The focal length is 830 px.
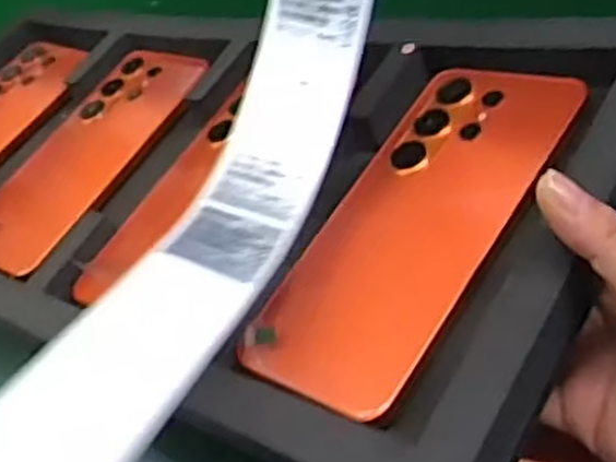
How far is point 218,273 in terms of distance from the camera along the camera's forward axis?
12.39 inches

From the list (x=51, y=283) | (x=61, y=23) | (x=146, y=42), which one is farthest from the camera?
(x=61, y=23)

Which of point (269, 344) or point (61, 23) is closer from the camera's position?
point (269, 344)

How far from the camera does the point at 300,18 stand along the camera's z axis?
1.172 feet

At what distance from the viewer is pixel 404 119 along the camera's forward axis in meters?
0.381

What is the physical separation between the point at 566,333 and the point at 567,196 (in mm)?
51

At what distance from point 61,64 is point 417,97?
29.2 cm

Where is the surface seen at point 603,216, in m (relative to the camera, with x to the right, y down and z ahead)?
(0.092, -0.004, 0.260)

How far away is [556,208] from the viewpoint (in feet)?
0.860

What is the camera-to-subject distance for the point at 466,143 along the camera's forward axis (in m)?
0.354

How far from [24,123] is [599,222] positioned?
403 mm

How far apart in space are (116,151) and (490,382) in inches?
11.72

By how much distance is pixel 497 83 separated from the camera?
0.366 metres

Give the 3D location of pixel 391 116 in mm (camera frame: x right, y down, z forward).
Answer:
(39, -53, 384)

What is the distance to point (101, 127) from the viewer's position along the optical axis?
501 millimetres

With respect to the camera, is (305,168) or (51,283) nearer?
(305,168)

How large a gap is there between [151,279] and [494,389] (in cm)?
12.9

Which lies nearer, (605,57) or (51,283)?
(605,57)

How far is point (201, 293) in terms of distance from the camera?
0.306 metres

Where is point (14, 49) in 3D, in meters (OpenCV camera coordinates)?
(-0.211, -0.131, 0.596)

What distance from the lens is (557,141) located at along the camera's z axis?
12.97 inches

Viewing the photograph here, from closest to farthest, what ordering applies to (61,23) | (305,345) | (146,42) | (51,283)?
(305,345) < (51,283) < (146,42) < (61,23)

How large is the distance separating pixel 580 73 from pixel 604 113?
3.3 cm
